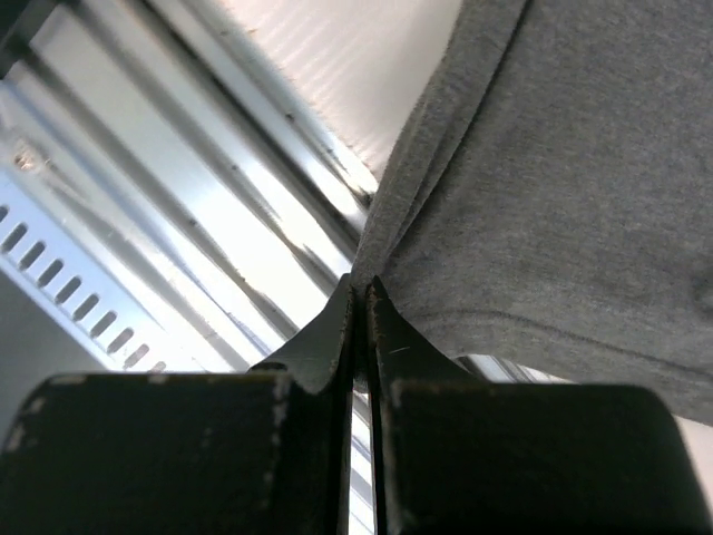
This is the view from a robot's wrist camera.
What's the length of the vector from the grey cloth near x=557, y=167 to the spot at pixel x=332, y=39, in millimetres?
105
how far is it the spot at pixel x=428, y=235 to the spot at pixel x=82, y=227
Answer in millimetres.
160
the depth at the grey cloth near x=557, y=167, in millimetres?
167
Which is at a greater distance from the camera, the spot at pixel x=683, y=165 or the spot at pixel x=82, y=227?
spot at pixel x=82, y=227
